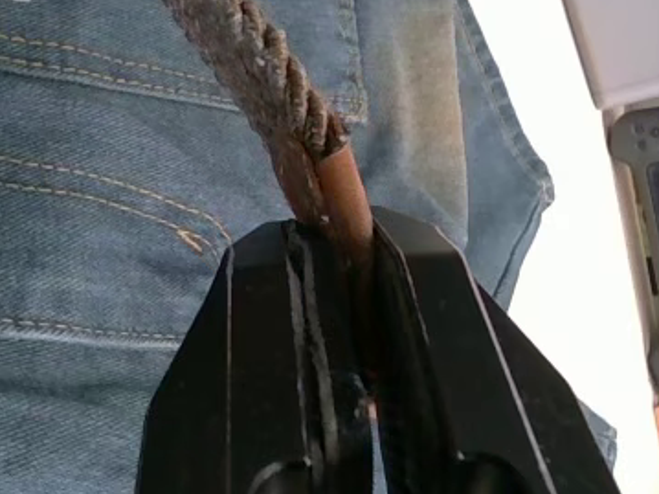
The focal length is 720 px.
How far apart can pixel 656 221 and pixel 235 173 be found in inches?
18.45

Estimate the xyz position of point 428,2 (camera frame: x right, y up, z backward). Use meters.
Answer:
(0.046, 0.115, -0.337)

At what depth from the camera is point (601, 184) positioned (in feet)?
1.892

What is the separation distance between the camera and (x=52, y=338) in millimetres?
170

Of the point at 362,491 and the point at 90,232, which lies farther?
the point at 90,232

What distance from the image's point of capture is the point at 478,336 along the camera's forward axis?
6.8cm

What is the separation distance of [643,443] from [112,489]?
18.56 inches

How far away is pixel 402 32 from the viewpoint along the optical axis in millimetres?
318

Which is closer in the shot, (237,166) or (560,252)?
(237,166)

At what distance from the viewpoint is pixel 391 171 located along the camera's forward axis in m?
0.296

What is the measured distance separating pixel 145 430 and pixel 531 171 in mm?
403

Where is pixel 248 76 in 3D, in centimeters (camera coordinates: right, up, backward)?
(-1.0, 2.1, -8.6)

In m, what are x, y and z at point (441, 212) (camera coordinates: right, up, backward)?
(0.047, 0.015, -0.309)

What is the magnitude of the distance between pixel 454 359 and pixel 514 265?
0.336 metres

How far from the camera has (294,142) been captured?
0.082 meters

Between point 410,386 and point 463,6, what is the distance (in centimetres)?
37.2

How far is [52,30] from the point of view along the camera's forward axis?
0.607 feet

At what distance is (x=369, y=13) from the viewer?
30.2 cm

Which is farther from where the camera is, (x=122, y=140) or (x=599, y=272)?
(x=599, y=272)

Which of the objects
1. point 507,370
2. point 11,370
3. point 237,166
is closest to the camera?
point 507,370

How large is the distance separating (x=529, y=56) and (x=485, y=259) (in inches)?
8.06

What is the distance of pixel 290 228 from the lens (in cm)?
8.6

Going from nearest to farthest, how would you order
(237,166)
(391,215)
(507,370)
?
(507,370) → (391,215) → (237,166)
